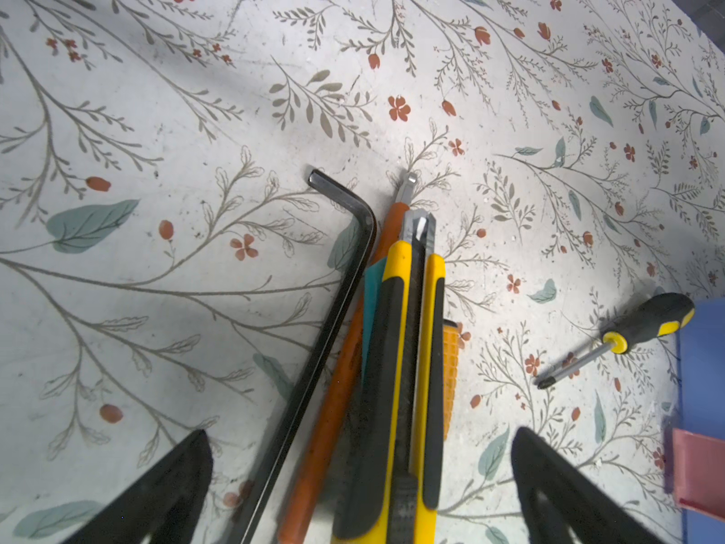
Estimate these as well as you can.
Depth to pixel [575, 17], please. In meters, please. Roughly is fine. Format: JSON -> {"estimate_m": 0.28}
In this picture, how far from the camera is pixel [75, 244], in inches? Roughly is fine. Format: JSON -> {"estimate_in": 5}
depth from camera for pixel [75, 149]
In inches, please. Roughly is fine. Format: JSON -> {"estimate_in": 5}
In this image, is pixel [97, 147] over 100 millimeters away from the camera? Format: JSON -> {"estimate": true}
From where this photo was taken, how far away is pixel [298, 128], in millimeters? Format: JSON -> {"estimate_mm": 166}
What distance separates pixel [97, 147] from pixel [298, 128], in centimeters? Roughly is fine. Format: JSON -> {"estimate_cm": 9}
